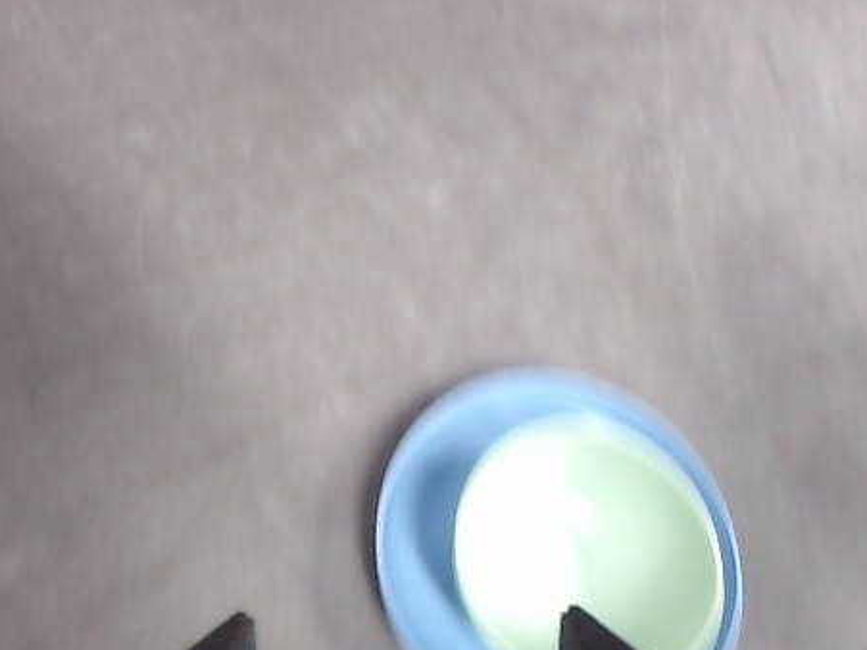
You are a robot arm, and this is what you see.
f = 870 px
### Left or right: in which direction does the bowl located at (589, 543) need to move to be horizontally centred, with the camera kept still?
left

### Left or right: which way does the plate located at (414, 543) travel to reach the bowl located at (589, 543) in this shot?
right

